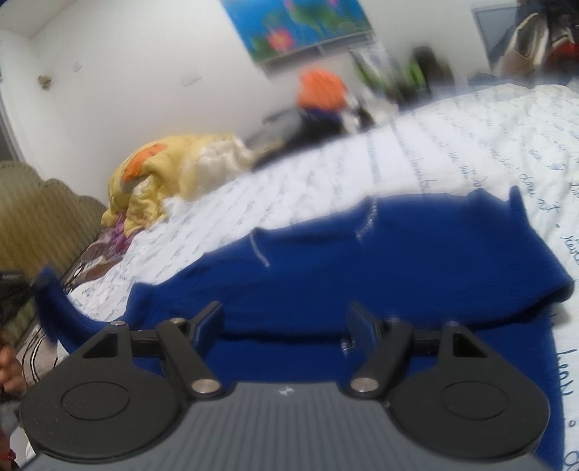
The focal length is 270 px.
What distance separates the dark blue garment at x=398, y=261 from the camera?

Looks like 22.8 centimetres.

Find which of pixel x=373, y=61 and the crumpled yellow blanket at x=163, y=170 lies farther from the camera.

Pixel x=373, y=61 is more distant.

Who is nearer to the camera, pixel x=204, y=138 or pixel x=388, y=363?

Pixel x=388, y=363, I think.

